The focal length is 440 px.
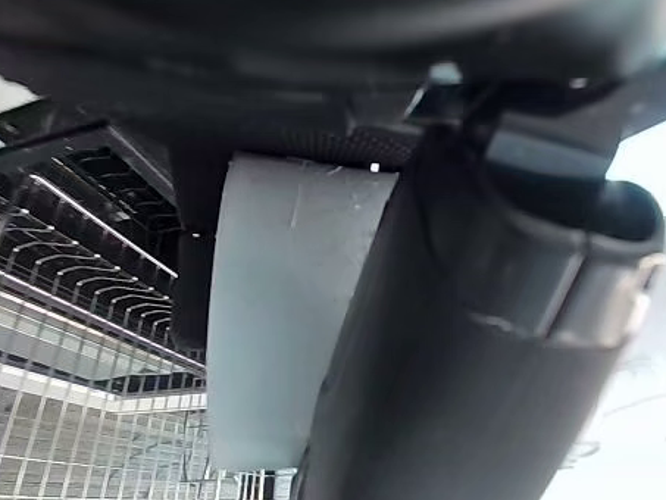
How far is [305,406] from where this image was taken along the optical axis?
0.298 ft

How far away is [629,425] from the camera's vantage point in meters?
0.10

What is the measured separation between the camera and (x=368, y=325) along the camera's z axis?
2.52 inches

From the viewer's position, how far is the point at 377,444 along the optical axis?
0.07 metres

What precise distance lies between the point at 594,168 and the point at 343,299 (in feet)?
0.17

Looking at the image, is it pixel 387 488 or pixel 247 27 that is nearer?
pixel 247 27

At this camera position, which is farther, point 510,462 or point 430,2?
point 510,462

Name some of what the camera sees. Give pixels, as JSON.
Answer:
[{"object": "mug", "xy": [277, 315]}, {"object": "rack wires", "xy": [27, 377]}]

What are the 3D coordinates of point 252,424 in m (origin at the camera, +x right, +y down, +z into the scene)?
(-0.017, 0.036, 0.092)

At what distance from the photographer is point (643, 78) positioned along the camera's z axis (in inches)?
1.98

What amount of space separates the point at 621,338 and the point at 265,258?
0.06 m

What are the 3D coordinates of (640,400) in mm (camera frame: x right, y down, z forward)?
(69, 34, 98)

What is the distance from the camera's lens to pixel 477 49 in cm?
4.5

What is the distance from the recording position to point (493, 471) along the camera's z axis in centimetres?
6.4

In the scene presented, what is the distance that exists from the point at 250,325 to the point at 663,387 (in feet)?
0.30

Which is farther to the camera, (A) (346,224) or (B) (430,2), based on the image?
(A) (346,224)

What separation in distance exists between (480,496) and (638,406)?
0.06m

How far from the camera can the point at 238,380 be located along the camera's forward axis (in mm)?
91
